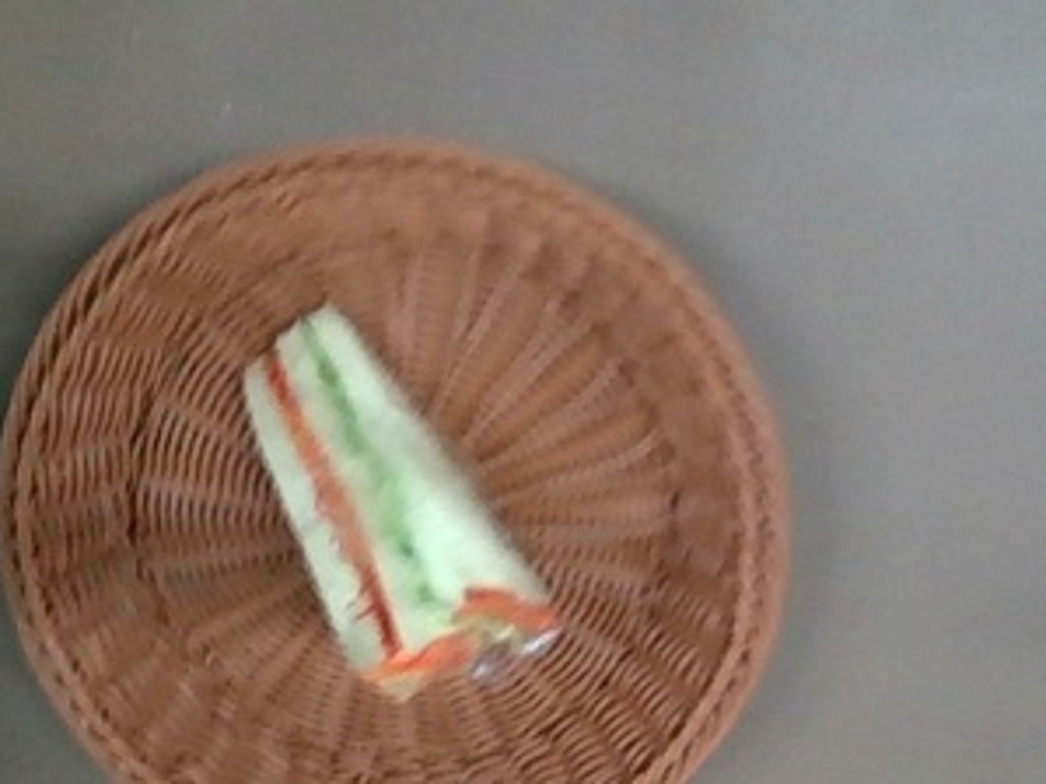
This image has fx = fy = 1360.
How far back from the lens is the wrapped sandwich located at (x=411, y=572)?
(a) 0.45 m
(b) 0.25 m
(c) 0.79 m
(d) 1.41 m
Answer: (a)
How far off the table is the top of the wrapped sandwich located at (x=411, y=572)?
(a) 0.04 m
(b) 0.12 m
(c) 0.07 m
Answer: (b)
